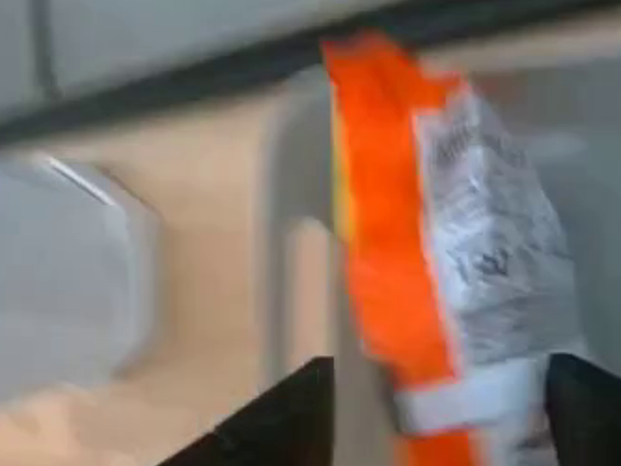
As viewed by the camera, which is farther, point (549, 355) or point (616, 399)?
point (549, 355)

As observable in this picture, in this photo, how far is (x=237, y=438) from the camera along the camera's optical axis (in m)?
0.072

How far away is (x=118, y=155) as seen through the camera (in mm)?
365

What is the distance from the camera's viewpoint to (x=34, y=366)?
0.944ft

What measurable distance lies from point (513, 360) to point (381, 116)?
5.2 cm

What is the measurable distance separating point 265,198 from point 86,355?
0.575 ft

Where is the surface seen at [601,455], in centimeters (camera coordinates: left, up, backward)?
(-4.1, -3.1, -7.8)

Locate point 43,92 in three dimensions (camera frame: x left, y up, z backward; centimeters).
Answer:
(16.7, 8.8, -41.0)

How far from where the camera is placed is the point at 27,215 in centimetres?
28.4

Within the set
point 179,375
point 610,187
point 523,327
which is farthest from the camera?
point 179,375

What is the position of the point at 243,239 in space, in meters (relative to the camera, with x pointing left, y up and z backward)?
(0.032, -0.004, -0.305)

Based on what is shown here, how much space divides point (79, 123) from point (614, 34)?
0.292 meters

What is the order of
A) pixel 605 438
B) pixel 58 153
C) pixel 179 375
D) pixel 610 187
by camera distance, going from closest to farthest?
pixel 605 438 < pixel 610 187 < pixel 179 375 < pixel 58 153

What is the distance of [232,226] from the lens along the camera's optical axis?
31.1 centimetres

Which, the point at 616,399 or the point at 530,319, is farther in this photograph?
the point at 530,319

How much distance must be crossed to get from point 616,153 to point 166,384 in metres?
0.263

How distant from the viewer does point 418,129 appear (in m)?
0.113

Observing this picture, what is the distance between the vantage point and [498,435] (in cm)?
10.2

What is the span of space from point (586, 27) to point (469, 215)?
13.1 cm

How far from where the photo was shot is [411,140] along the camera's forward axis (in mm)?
113

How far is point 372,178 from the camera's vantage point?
0.114 m

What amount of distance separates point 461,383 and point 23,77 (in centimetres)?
41.5

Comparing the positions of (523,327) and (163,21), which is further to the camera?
(163,21)
